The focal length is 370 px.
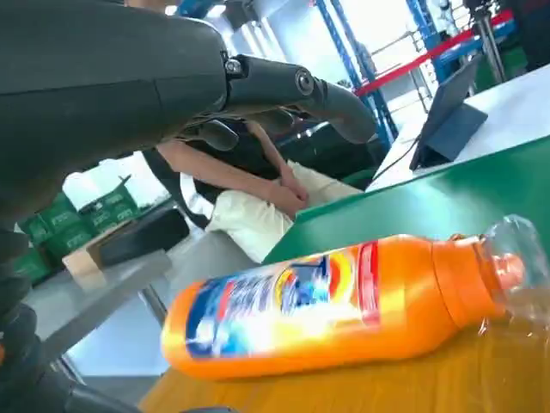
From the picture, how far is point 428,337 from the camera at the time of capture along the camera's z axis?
8.78 inches

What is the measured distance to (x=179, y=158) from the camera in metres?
0.99

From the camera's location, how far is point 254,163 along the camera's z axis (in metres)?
1.12

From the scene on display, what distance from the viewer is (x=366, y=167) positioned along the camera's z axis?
183.7 cm

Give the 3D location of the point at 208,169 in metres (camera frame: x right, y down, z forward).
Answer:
(-0.178, -0.101, 0.998)

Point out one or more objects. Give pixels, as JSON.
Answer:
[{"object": "sheet", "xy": [519, 370]}]

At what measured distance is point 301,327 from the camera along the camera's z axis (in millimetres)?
255

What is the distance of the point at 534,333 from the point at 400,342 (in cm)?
8.0

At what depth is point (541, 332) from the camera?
21.3cm

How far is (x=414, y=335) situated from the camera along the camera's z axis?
0.728 feet

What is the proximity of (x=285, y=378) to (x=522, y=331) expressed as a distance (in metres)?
0.17

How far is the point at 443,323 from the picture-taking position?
0.22 m

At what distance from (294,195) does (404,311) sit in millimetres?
805

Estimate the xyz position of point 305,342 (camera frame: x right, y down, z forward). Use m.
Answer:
(0.021, 0.094, 0.255)

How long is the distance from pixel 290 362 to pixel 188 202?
2.792 feet
